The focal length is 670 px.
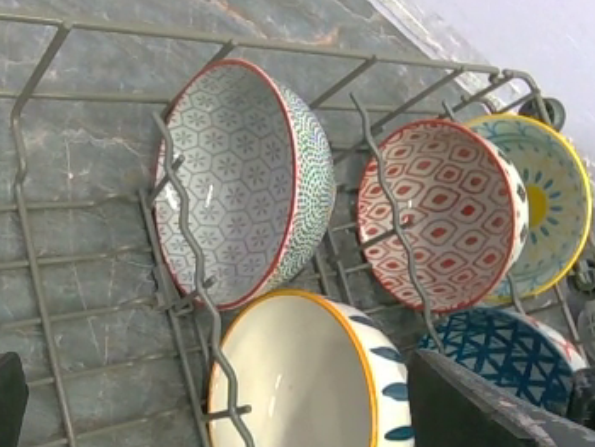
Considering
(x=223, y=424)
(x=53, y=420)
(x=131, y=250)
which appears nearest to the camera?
(x=53, y=420)

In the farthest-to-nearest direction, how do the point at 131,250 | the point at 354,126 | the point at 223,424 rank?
1. the point at 354,126
2. the point at 131,250
3. the point at 223,424

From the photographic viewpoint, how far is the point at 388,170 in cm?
45.5

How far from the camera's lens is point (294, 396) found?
0.993 feet

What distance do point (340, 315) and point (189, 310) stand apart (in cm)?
10.0

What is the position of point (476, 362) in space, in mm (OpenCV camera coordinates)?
(104, 82, 395)

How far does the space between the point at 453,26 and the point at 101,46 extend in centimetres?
31.9

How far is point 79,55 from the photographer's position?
37.3cm

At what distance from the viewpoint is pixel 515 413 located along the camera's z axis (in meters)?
0.102

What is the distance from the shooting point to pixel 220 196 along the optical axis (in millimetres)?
345

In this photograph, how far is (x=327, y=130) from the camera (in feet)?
1.593

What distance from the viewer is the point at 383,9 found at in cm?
57.8

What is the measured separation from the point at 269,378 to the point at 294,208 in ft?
0.312

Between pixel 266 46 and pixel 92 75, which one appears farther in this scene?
pixel 92 75

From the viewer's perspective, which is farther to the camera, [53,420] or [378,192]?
[378,192]

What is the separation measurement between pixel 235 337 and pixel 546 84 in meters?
0.412

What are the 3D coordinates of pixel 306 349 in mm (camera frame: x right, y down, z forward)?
(4, 57, 299)

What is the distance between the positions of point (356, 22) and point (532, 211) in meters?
0.203

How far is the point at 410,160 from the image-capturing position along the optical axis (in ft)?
1.483

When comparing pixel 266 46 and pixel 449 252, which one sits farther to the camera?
pixel 449 252

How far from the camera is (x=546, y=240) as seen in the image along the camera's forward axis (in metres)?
0.476

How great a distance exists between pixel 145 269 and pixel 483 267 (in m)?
0.208

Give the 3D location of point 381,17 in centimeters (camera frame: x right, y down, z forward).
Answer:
(6.8, -16.9, 57.7)
